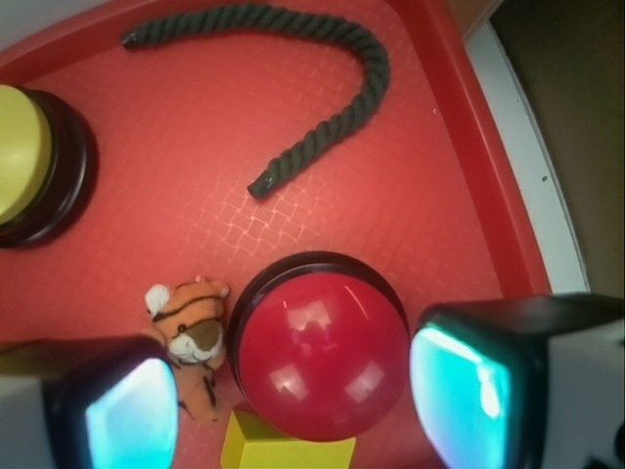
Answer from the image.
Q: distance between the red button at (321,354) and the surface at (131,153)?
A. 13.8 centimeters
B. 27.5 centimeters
A. 13.8 centimeters
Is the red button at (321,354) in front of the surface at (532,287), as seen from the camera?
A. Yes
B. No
A. Yes
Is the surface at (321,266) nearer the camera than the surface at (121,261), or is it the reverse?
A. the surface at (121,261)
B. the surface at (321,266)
B. the surface at (321,266)
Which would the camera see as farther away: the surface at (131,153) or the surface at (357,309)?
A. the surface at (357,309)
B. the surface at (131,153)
B. the surface at (131,153)
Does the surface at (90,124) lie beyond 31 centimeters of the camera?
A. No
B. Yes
A. No
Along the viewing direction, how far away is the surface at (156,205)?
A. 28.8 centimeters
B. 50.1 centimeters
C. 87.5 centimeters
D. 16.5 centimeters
D. 16.5 centimeters
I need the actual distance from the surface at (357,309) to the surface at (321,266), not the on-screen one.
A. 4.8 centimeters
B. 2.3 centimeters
B. 2.3 centimeters
